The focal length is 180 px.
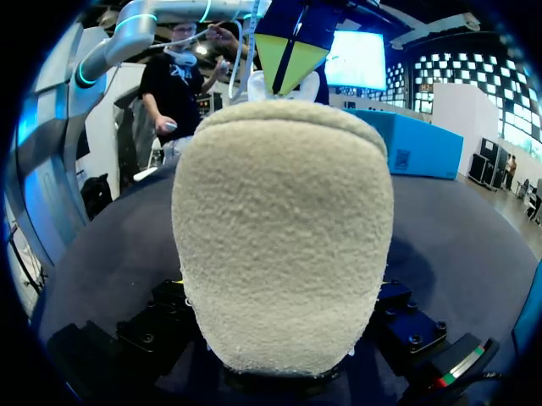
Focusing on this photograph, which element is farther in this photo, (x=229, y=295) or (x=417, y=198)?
(x=417, y=198)

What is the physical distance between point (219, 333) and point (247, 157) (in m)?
0.059

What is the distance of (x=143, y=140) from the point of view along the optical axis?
2011mm

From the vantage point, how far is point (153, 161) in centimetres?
197.1

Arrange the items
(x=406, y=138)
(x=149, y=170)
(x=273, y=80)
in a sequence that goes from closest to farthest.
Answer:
(x=273, y=80)
(x=406, y=138)
(x=149, y=170)

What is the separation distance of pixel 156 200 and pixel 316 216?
32.7 cm

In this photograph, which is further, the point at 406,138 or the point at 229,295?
the point at 406,138

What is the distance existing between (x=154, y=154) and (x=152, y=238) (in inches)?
99.44

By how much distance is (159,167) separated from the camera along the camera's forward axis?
46.3cm

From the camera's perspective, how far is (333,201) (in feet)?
0.141

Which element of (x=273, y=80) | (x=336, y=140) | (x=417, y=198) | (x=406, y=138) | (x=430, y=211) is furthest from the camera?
(x=406, y=138)

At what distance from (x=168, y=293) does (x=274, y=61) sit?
127mm

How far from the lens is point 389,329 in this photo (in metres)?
0.046

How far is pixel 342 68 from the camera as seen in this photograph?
122.6 centimetres

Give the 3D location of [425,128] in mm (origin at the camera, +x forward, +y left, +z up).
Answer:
(288, -335, 186)

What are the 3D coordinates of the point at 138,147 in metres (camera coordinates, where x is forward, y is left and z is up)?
(1.962, 2.225, 0.931)

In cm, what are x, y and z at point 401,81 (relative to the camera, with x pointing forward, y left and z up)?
(381.1, -397.1, 422.5)

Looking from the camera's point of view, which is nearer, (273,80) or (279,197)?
(279,197)

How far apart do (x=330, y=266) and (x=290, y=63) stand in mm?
100

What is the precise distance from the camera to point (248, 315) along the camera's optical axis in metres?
0.046

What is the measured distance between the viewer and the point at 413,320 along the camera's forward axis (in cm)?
4.6

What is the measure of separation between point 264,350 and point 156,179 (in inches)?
18.18

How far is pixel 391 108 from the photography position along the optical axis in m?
4.516
